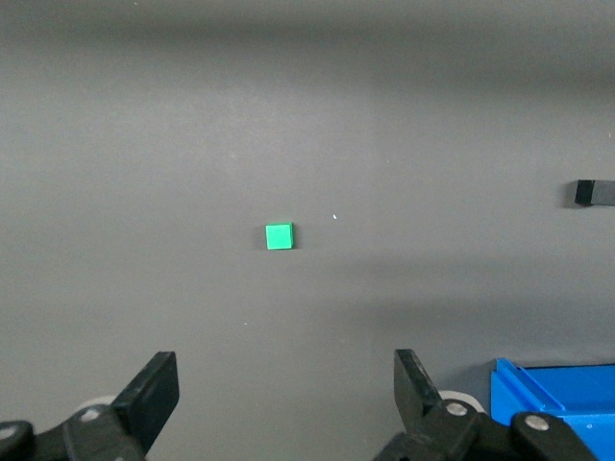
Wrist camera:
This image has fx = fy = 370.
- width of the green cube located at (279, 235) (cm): 4.3
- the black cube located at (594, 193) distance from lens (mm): 538
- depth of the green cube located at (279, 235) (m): 0.557
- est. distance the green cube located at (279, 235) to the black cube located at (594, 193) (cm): 46.5
